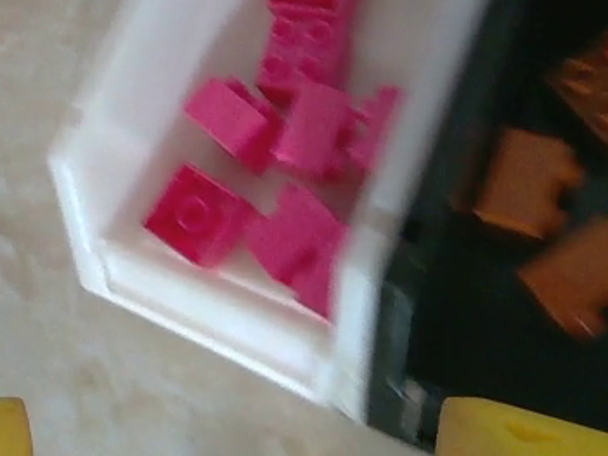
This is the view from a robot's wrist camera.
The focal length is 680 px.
The magenta bricks located at column 290, row 125 is at a depth of 25.3 cm.
In terms of distance to the camera, between the surface at column 440, row 59 and the surface at column 359, row 437 the larger belongs to the surface at column 359, row 437.
The range from the camera to the surface at column 298, row 221 is 24.3 cm.
Measured from the camera, the closer of the surface at column 25, row 453 and the surface at column 309, row 330 is the surface at column 25, row 453.
The magenta bricks located at column 290, row 125 and the surface at column 226, row 408 sit about 11.3 cm from each other.
